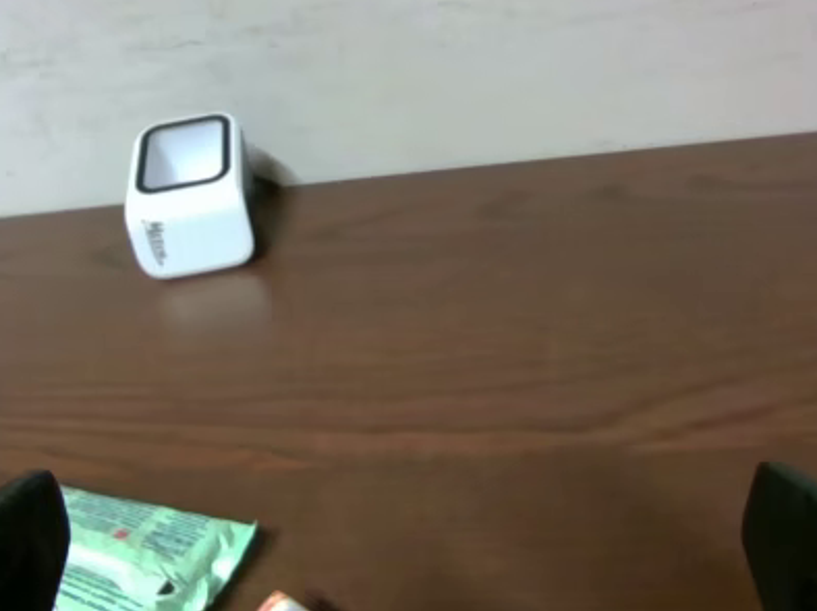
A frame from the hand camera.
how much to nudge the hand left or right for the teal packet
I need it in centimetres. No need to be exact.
Left 10 centimetres.
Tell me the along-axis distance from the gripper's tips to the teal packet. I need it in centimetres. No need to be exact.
12 centimetres.
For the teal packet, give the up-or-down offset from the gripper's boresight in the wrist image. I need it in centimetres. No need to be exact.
Down 14 centimetres.
